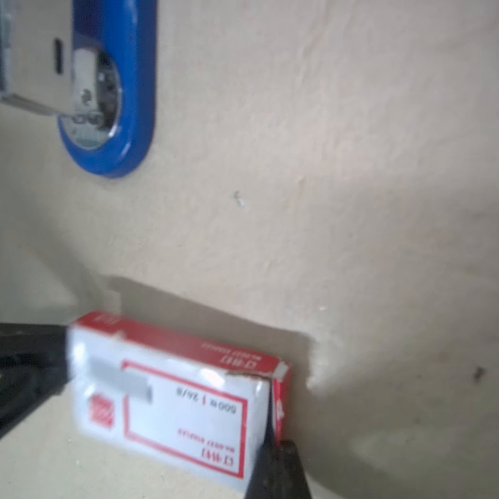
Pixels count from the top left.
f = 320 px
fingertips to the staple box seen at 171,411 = 3 cm
